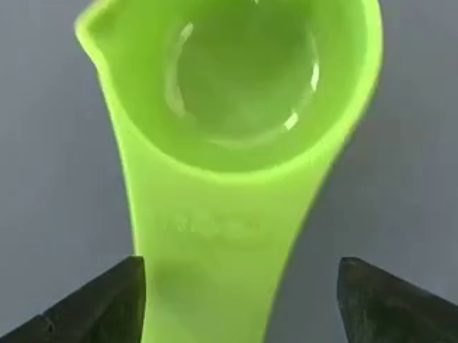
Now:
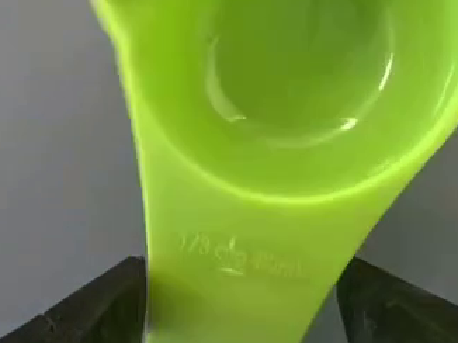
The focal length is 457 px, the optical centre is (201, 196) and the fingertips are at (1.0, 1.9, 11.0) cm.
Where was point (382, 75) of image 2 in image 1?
[312, 76]
